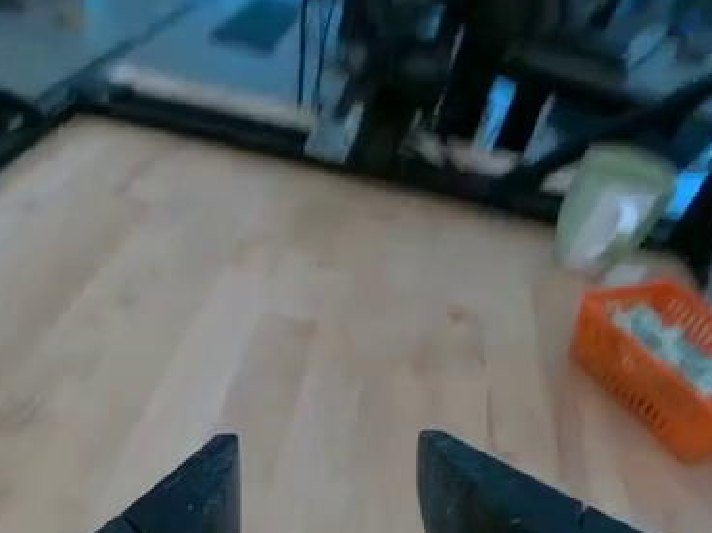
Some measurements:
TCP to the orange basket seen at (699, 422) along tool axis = 28.5 cm.
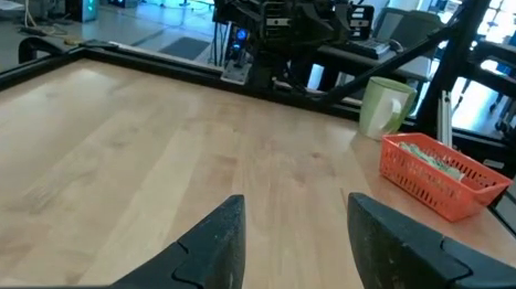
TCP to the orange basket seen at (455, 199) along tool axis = 29.6 cm.
